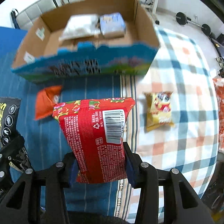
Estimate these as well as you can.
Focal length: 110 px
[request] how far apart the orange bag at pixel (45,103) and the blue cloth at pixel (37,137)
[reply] 11.7 cm
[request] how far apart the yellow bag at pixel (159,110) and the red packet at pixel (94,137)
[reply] 18.7 cm
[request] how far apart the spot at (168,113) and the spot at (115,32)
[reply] 26.3 cm
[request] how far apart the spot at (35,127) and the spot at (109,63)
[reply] 27.2 cm
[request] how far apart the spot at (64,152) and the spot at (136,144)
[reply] 18.6 cm
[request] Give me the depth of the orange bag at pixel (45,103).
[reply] 22.7 cm
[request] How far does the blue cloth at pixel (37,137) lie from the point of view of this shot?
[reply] 25.2 cm
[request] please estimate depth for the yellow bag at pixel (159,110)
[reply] 22.2 cm
